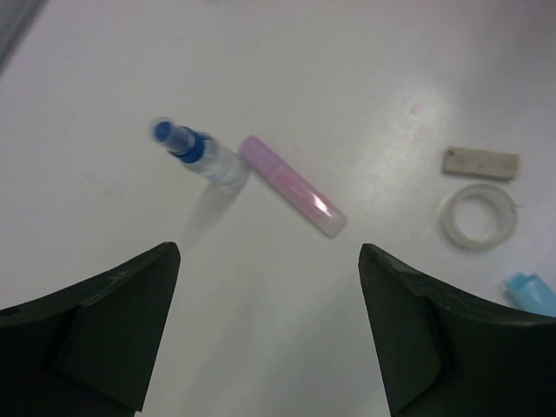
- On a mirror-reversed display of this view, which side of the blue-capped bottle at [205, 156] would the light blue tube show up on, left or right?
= left
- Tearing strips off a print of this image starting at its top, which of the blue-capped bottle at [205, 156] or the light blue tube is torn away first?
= the blue-capped bottle
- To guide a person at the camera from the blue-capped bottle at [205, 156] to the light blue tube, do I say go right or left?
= right
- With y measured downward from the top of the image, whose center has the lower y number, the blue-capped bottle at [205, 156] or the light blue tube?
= the blue-capped bottle
